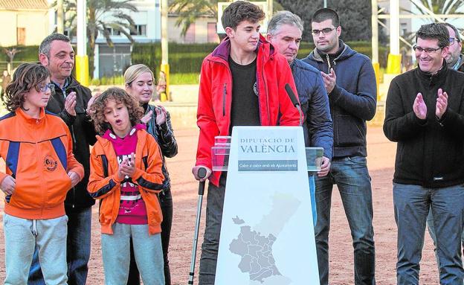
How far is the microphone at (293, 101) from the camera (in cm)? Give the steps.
Opposite edges: (286, 83), (303, 122)
True size parallel to the image plane ≈ 28.6 cm
Size in pixels = √((303 - 286)² + (122 - 83)²) = 43 px
Focal length ≈ 1240 px
Depth = focal length × true size / size in pixels = 1240 × 28.6 / 43 = 824.7 cm
